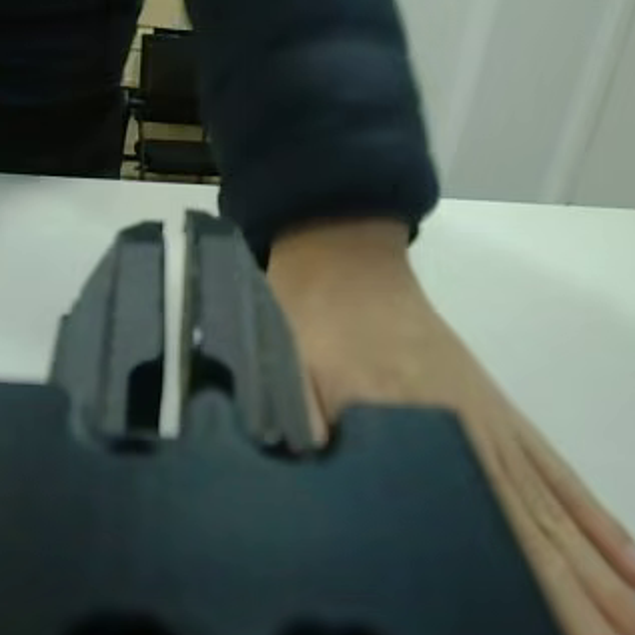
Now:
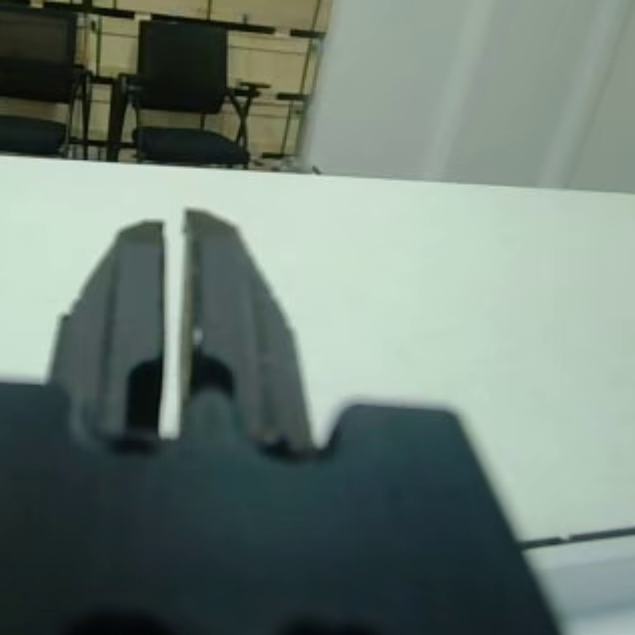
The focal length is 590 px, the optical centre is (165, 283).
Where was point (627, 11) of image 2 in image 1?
[628, 23]
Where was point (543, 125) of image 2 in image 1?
[545, 137]
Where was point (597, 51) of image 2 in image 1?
[598, 63]
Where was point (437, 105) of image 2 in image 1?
[439, 117]
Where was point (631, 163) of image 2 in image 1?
[634, 175]
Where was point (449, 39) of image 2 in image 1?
[450, 52]
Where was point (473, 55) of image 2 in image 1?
[474, 67]
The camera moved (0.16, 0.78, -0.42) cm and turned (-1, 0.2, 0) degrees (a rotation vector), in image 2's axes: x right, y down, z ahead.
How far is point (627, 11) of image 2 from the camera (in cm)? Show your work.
Same point in image 1: (628, 23)
Lens distortion: small
Corrected for the turn = (628, 23) rotated by (1, -0.2, 0) degrees = (628, 11)
Shift in x = 628 - 627 = 1 px, too small to triangulate
Depth by eye ~ 280.3 cm
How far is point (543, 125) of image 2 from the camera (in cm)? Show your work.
Same point in image 1: (545, 137)
Lens distortion: small
Corrected for the turn = (545, 137) rotated by (1, -0.2, 0) degrees = (544, 126)
Shift in x = 544 - 543 = 1 px, too small to triangulate
Depth by eye ~ 308.0 cm
